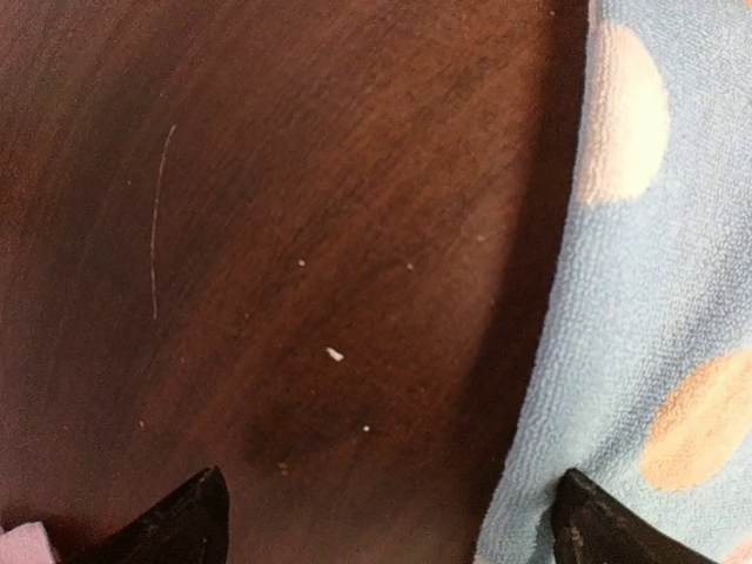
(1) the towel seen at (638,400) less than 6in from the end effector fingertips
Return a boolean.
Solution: True
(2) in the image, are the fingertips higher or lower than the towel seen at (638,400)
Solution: Lower
